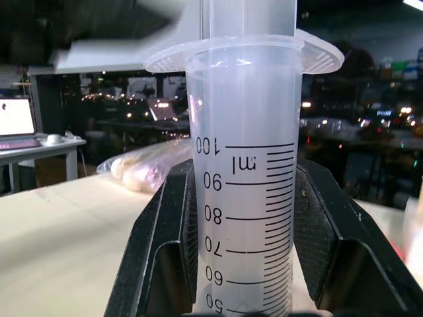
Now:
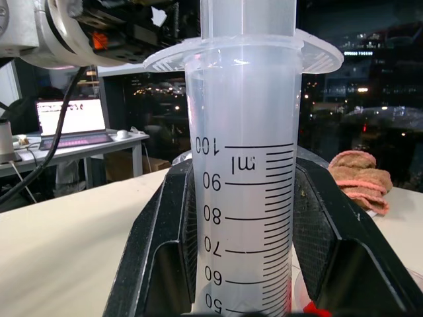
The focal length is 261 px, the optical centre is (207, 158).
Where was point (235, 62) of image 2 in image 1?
moved
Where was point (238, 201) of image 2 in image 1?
moved
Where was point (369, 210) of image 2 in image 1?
hidden
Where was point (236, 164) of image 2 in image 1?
moved
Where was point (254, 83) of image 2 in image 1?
moved
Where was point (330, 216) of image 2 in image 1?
on the gripper
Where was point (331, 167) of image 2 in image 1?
hidden
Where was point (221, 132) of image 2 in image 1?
moved
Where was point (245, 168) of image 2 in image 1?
moved
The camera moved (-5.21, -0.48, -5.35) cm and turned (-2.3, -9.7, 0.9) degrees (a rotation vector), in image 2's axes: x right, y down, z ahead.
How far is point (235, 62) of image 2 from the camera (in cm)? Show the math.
Match in image 1: it moved, so can't triangulate
Estimated depth ≈ 6.8 cm
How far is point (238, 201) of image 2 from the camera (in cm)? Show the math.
Match in image 1: it moved, so can't triangulate
Estimated depth ≈ 7.2 cm
